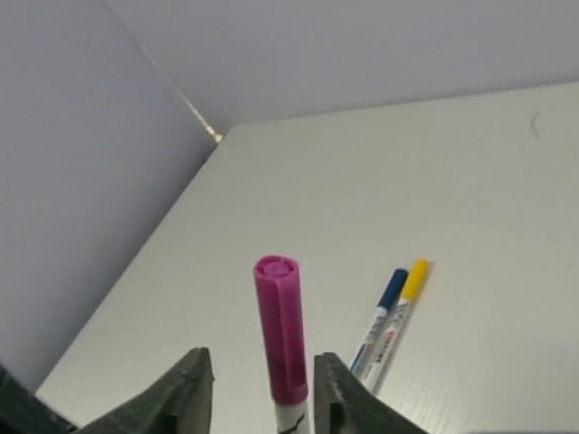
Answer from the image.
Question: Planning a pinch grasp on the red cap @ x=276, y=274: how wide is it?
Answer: 1.0 centimetres

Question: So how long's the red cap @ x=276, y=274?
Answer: 4.2 centimetres

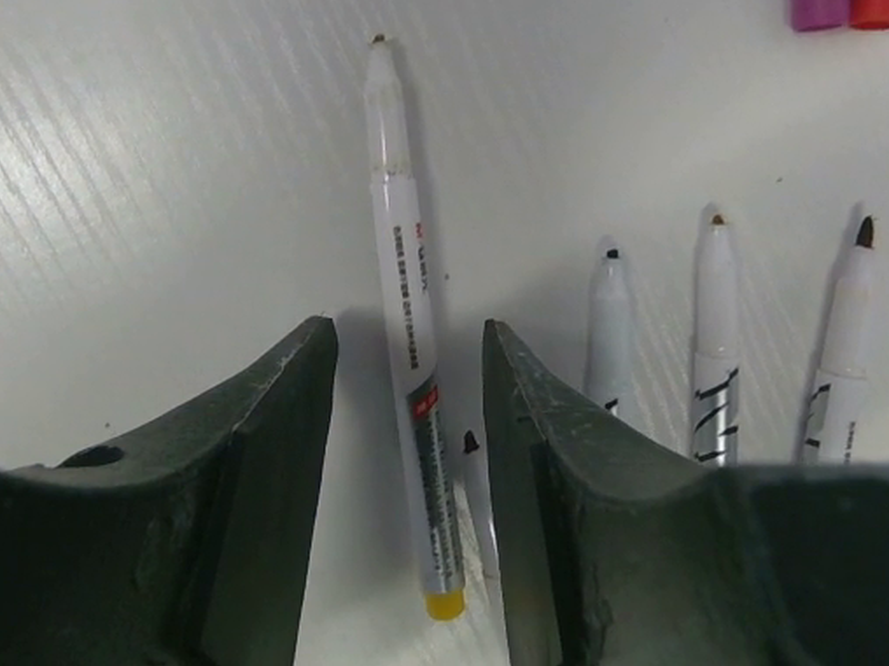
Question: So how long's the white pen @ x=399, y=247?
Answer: 13.0 centimetres

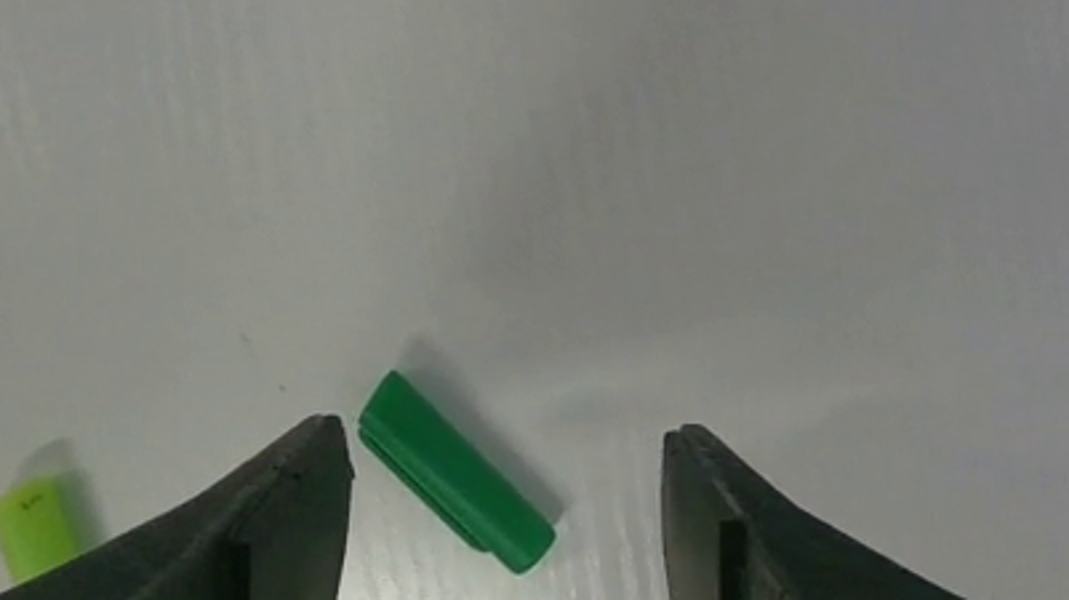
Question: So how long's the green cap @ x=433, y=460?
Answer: 4.1 centimetres

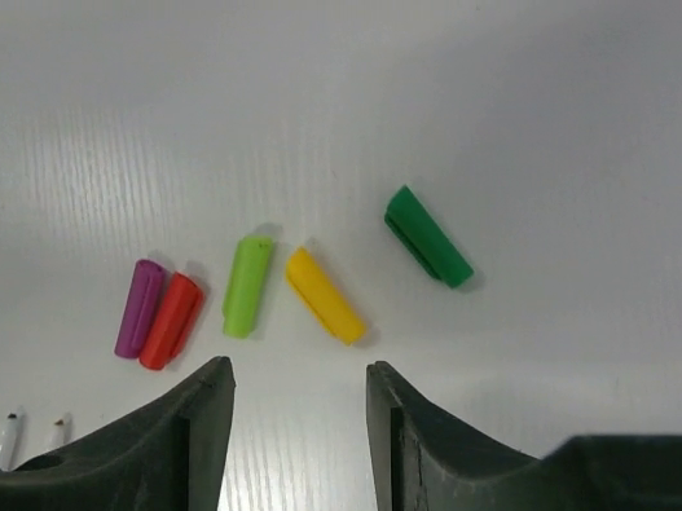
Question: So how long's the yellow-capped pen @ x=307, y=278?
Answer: 4.1 centimetres

